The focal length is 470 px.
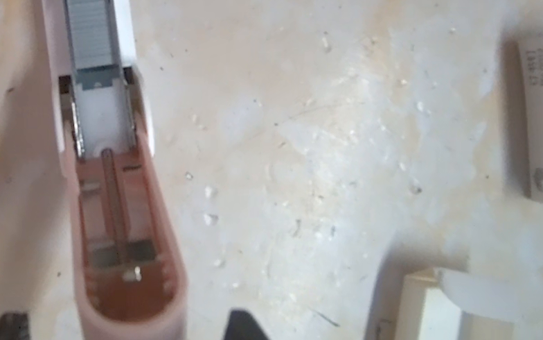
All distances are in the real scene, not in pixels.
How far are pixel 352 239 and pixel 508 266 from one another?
0.197ft

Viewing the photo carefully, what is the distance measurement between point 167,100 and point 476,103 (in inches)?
4.44

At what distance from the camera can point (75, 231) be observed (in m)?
0.105

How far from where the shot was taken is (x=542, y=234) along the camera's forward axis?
21.4 cm

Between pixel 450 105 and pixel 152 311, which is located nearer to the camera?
pixel 152 311

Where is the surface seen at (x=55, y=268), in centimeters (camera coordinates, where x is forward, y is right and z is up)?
(14.5, -6.8, -3.0)

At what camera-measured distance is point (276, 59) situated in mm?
166

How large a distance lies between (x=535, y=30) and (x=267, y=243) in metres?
0.124

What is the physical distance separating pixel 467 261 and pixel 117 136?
13.5 centimetres

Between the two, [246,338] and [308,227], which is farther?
[308,227]

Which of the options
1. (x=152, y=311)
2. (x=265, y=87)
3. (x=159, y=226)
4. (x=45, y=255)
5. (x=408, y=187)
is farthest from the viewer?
(x=408, y=187)

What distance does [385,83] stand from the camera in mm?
183

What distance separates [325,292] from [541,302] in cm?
8.2

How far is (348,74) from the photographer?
17.7 centimetres

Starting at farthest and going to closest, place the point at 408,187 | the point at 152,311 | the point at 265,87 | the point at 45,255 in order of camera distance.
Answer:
the point at 408,187 > the point at 265,87 > the point at 45,255 > the point at 152,311

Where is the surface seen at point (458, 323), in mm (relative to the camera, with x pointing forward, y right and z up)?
(205, 60, -47)

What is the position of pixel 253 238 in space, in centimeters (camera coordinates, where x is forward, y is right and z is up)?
(17.1, -0.8, -2.1)

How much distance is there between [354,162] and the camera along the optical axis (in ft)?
0.597

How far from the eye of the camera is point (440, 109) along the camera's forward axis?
0.632ft

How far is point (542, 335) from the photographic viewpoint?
21.9 centimetres

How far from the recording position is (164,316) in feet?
0.291

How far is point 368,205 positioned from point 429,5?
70 millimetres

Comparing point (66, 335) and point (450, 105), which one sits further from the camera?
point (450, 105)
